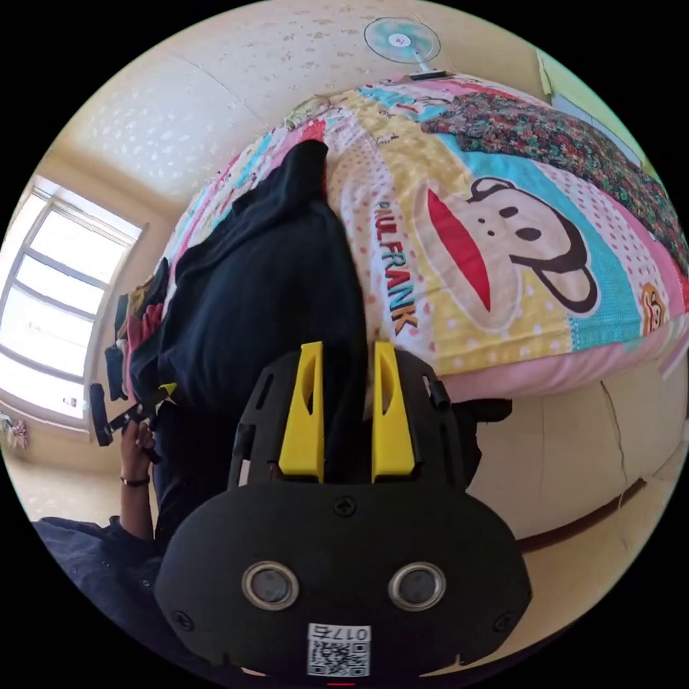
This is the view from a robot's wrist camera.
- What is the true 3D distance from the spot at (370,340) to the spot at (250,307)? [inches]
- 6.4 in
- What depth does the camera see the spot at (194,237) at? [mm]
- 615 mm
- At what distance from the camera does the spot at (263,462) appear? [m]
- 0.060 m
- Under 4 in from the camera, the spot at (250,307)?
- nope
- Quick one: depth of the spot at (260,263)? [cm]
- 25.1 cm
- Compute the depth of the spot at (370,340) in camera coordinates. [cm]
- 17.2 cm
